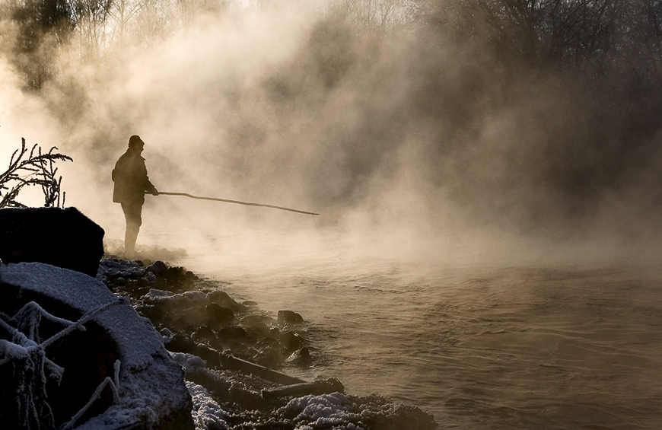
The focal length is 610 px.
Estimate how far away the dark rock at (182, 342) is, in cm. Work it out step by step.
Edges: (164, 344), (196, 347)
True size ≈ 26.4 cm
Apparent size = √((196 - 164)² + (347 - 344)²) = 32 px
Depth = focal length · true size / apparent size = 610 · 26.4 / 32 = 503.2 cm
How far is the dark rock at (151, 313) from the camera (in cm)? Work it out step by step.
Edges: (138, 306), (163, 318)
True size ≈ 29.7 cm
Apparent size = √((163 - 138)² + (318 - 306)²) = 28 px
Depth = focal length · true size / apparent size = 610 · 29.7 / 28 = 647.0 cm
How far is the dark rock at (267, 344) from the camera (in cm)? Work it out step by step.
Edges: (255, 345), (279, 342)
True size ≈ 22.0 cm
Apparent size = √((279 - 255)² + (345 - 342)²) = 24 px
Depth = focal length · true size / apparent size = 610 · 22.0 / 24 = 559.2 cm
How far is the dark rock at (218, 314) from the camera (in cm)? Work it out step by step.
Edges: (205, 309), (233, 319)
True size ≈ 31.7 cm
Apparent size = √((233 - 205)² + (319 - 309)²) = 30 px
Depth = focal length · true size / apparent size = 610 · 31.7 / 30 = 644.6 cm
